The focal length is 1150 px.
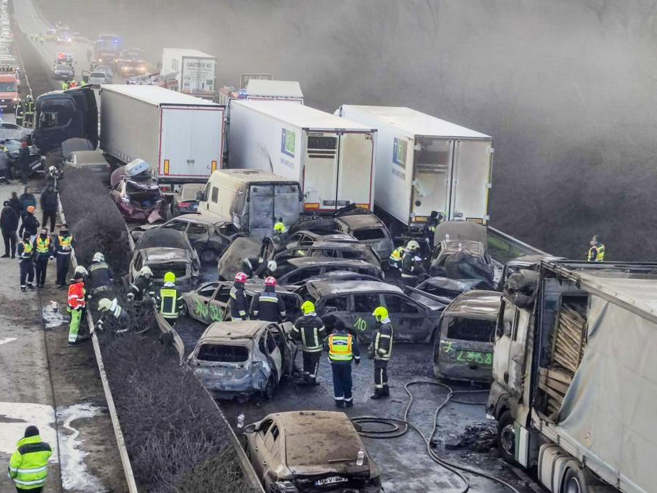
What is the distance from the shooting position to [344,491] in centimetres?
1289

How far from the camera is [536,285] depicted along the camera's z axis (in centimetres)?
1444

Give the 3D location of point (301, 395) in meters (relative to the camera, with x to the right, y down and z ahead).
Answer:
(-0.43, 2.34, 18.10)

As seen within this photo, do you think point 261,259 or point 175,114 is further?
point 175,114

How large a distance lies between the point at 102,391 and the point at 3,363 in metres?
2.16

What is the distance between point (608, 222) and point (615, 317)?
27610mm

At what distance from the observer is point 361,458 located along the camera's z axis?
13031 millimetres

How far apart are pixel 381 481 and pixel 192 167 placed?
21.4 meters

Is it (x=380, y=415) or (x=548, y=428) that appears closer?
(x=548, y=428)

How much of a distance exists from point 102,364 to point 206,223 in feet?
29.4

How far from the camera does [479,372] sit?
18639 millimetres

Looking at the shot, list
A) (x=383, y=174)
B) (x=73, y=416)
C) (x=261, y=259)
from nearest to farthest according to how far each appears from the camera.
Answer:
(x=73, y=416) < (x=261, y=259) < (x=383, y=174)

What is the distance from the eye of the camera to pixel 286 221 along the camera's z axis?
92.0ft

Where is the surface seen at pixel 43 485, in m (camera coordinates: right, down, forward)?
(-3.20, 2.69, 12.76)

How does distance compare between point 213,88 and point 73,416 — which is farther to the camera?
point 213,88

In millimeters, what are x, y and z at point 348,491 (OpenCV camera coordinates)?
(221, 2729, 12911)

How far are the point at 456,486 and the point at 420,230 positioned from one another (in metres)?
14.8

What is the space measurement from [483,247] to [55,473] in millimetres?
13352

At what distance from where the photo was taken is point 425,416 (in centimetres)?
1732

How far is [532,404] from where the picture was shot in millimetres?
14473

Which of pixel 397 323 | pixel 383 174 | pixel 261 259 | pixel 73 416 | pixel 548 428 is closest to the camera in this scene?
pixel 548 428

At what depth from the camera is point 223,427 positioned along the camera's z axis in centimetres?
1502

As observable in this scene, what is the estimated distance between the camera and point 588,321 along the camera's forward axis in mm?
13189
